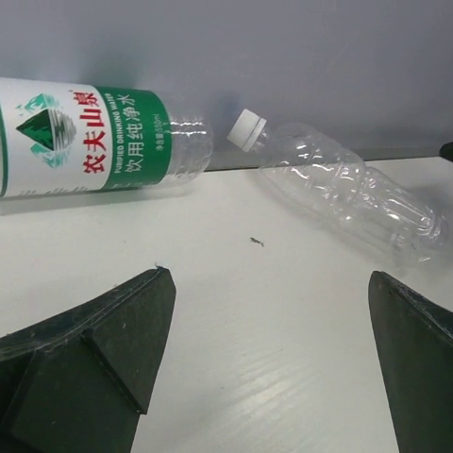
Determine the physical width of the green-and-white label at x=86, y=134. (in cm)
Around 5.9 centimetres
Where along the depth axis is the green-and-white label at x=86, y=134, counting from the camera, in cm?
Around 21.9 centimetres
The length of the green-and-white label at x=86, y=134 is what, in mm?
Around 89 millimetres
